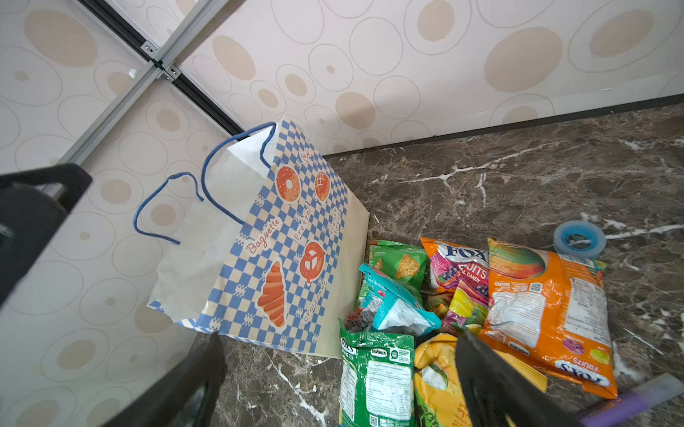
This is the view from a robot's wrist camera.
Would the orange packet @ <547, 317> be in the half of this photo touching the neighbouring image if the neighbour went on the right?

yes

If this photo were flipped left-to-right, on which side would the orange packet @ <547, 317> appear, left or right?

left

